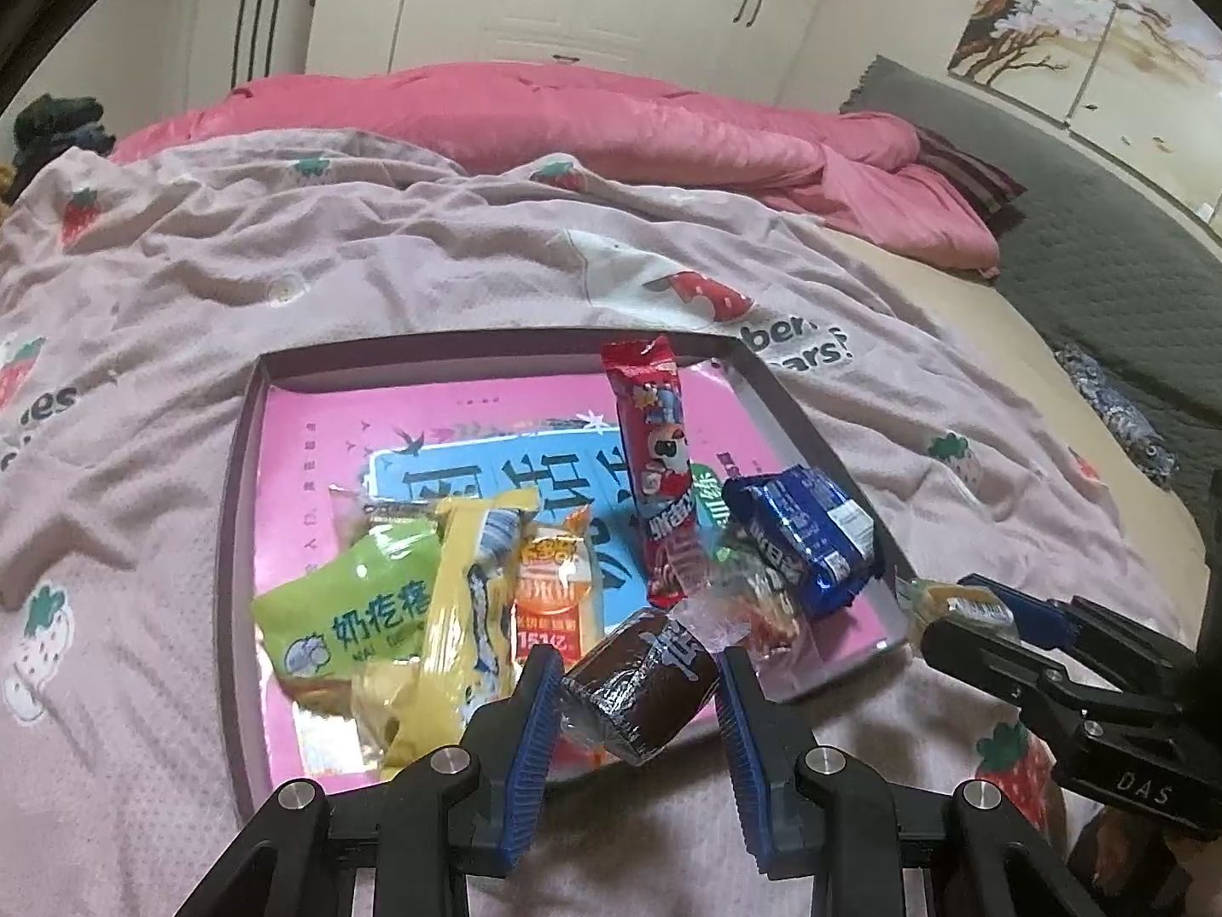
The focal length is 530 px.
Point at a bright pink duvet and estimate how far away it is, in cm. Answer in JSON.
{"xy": [851, 168], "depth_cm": 88.7}
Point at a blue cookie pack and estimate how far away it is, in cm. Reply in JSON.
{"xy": [804, 522], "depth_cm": 20.9}
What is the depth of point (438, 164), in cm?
45.0
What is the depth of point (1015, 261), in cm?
112.4
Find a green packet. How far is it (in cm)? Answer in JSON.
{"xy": [357, 608], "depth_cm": 15.5}
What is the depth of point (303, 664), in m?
0.145
